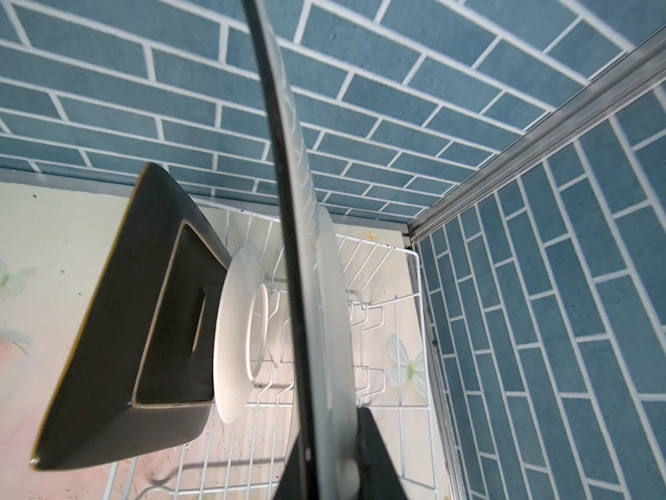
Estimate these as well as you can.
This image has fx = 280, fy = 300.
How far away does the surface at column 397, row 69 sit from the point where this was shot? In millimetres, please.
309 millimetres
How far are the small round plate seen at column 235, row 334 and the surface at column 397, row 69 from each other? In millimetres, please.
302 millimetres
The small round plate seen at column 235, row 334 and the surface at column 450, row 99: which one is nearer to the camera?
the small round plate seen at column 235, row 334
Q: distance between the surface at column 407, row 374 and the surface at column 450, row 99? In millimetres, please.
401 millimetres
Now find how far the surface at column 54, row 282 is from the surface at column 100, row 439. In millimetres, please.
267 millimetres
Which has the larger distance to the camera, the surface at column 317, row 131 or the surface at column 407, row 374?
the surface at column 407, row 374
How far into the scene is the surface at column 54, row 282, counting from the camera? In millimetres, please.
339 millimetres
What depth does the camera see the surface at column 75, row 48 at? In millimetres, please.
261 millimetres
